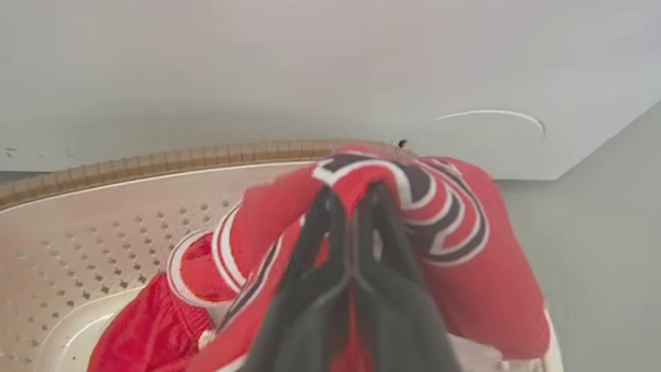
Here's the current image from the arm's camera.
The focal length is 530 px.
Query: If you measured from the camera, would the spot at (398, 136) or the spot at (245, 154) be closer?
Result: spot at (245, 154)
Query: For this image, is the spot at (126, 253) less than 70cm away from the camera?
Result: Yes
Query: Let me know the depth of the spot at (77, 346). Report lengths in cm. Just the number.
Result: 38.0
